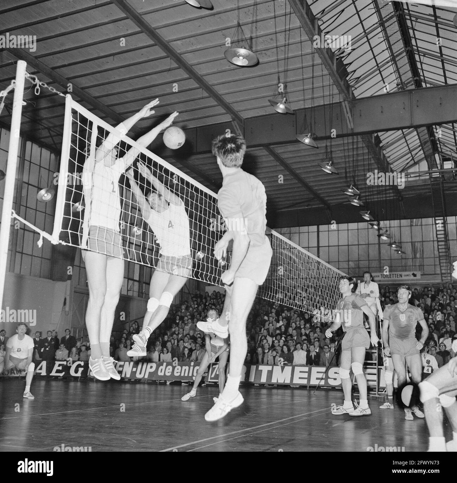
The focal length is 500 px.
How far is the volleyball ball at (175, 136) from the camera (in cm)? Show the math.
Opposite edges: (174, 126), (174, 149)
Physical size ≈ 31.4 cm
Size in pixels = 149 − 126 = 23 px
Depth = focal length × physical size ÷ size in pixels = 500 × 31.4 ÷ 23 = 682.6 cm
